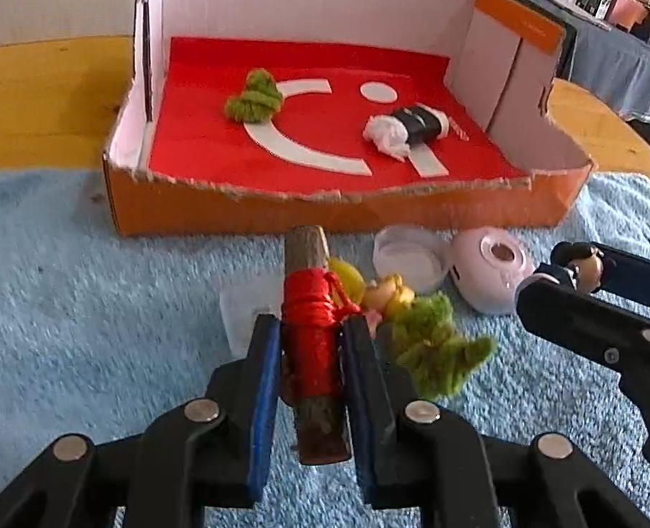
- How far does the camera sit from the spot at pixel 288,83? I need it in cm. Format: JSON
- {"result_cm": 34.4}
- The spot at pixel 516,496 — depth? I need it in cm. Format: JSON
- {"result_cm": 6.7}
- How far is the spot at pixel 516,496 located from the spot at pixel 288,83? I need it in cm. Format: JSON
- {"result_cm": 34.3}
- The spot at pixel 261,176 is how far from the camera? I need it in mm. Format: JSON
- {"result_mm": 253}
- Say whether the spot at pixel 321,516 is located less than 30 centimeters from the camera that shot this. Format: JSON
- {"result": true}
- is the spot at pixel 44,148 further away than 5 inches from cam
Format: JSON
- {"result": true}
